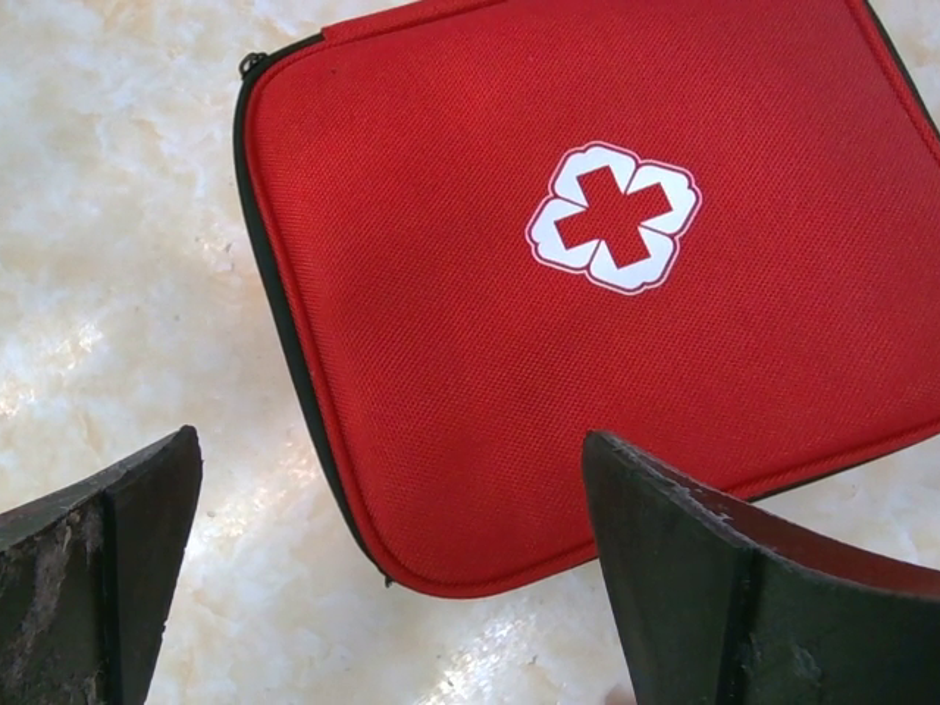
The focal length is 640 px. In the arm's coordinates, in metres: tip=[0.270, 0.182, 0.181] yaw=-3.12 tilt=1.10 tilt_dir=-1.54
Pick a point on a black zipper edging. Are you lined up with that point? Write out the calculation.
Black zipper edging: at (257, 62)
Where the gripper would land if lowered straight down: (397, 464)
Gap right in the image ≈ -0.059 m
Gap up in the image ≈ 0.162 m
Image right, in the arm's axes = (cos(yaw), sin(yaw)) = (cos(-3.12), sin(-3.12)) = (-1.000, -0.022)
Image up, in the arm's axes = (-sin(yaw), cos(yaw)) = (0.022, -1.000)
Move = gap right × image right + gap up × image up = -0.059 × (-1.000, -0.022) + 0.162 × (0.022, -1.000) = (0.063, -0.161) m
Goal = tip + move = (0.270, 0.182) + (0.063, -0.161) = (0.333, 0.021) m
Distance to move = √(0.063² + (-0.161)²) = 0.173 m
Lined up (within 0.02 m)? 0.173 ≥ 0.02, so no
